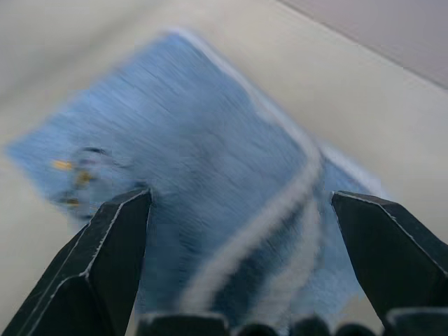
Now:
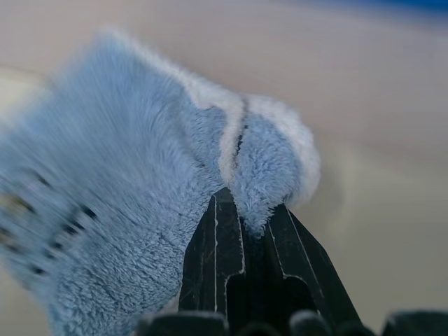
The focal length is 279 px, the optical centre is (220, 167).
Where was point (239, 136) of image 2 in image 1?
moved
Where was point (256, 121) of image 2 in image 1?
moved
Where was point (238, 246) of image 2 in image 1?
on the gripper
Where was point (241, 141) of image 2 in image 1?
moved
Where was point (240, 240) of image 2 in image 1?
on the gripper
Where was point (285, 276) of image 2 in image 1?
on the gripper
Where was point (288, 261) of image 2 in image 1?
on the gripper
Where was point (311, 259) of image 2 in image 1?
on the gripper
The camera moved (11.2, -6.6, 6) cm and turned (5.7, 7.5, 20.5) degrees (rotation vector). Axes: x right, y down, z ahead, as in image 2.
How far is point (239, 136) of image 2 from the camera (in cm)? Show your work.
Match in image 1: it moved, so can't triangulate
Estimated depth ≈ 9.2 cm
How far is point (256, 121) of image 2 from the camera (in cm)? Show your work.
Match in image 1: it moved, so can't triangulate
Estimated depth ≈ 9.3 cm
